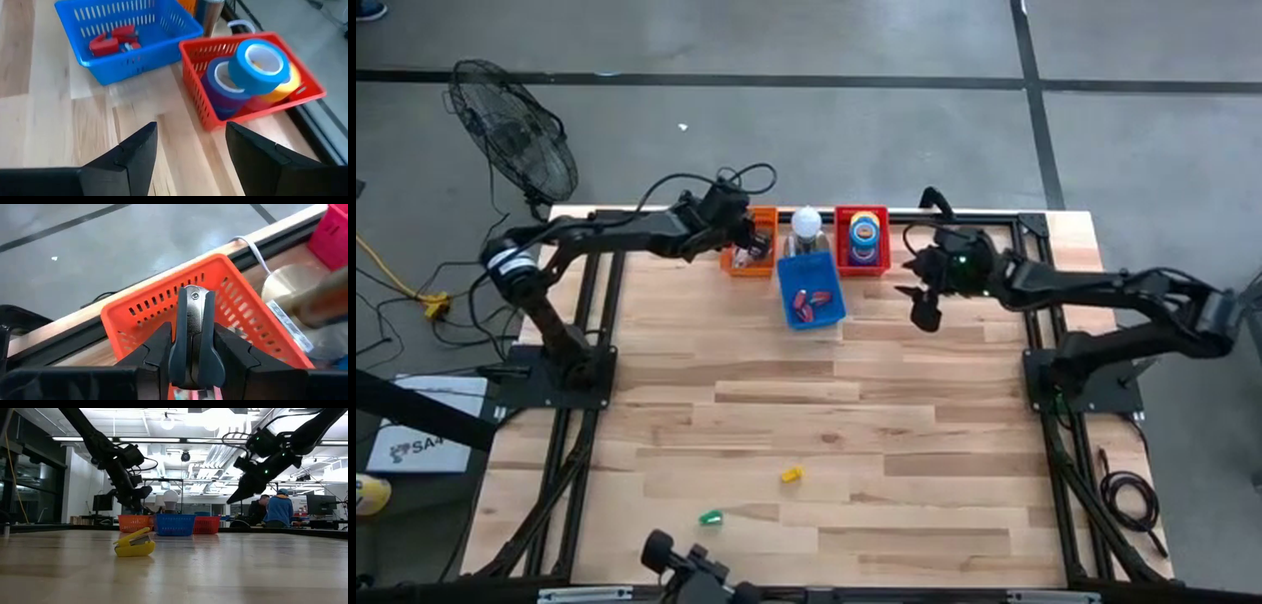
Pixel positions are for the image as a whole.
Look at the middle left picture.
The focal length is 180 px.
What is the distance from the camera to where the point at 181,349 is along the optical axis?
0.266ft

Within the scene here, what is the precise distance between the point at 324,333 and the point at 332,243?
9.8cm

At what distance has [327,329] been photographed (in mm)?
160

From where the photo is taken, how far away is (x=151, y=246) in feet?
4.18

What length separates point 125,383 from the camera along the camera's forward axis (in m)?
0.04

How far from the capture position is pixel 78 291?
1.15m

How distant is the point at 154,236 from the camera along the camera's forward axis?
130.8 cm

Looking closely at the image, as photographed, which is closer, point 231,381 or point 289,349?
point 231,381

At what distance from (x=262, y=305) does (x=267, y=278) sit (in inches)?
2.43

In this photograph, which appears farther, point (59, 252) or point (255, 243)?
point (59, 252)

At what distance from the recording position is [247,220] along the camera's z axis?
133.4 centimetres

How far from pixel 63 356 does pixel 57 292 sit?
1.20 m

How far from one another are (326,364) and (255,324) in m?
0.08

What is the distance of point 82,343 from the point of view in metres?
0.17

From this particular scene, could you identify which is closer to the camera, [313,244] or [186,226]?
[313,244]

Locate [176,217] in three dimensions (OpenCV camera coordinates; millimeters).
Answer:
(9, -679, 1382)

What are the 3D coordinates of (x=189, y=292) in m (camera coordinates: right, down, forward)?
(0.007, -0.006, 0.090)
